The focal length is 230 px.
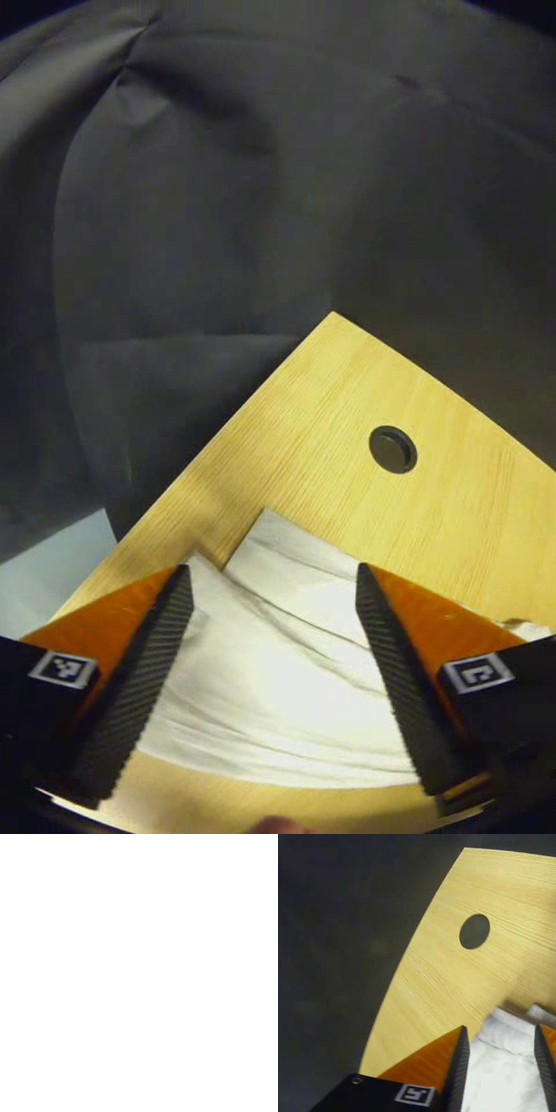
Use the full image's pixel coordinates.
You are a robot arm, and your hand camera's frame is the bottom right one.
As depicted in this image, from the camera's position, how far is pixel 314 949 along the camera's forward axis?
309 millimetres

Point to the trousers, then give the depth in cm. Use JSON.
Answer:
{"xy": [503, 1097], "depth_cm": 21.1}

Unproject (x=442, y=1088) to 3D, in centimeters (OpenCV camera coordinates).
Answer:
(0.6, 6.1, 9.2)

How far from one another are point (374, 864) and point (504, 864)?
0.638ft

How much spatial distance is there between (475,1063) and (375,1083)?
0.621ft

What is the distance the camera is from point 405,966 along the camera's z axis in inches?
16.55

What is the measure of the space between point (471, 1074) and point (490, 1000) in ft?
0.375

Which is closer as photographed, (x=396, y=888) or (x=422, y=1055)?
(x=422, y=1055)

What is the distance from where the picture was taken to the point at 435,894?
39.0 cm

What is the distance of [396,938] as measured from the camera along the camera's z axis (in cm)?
39.6

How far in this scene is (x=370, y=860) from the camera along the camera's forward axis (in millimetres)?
268

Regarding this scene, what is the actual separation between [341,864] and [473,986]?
9.90 inches

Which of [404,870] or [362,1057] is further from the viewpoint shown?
[362,1057]

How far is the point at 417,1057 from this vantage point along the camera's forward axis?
0.122m

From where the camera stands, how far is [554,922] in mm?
202

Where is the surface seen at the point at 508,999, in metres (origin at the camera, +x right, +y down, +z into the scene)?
(0.101, 0.037, 0.237)

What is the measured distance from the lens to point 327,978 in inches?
13.89

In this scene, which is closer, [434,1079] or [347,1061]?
[434,1079]
